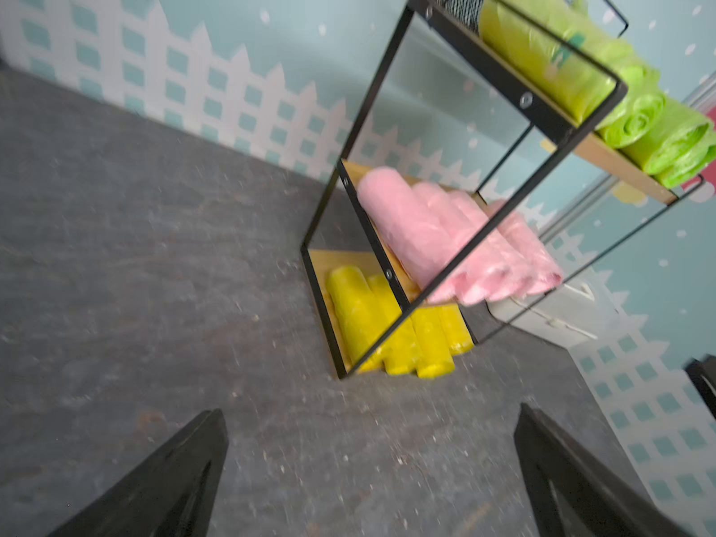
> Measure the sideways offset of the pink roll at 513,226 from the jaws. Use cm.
19.8 centimetres to the right
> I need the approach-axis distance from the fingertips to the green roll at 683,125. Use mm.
about 192 millimetres
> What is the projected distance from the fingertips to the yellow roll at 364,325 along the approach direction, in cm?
about 24.3 centimetres
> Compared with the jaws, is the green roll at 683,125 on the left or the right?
right
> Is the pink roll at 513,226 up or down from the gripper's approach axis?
down
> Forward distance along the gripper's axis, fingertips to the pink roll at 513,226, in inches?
about 12.5 inches
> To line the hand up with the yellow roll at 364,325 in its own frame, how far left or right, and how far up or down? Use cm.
0.2 centimetres to the left and 15.3 centimetres down
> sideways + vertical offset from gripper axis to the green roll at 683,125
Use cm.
25.0 centimetres to the right and 7.0 centimetres up
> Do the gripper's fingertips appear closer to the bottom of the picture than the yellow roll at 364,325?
yes
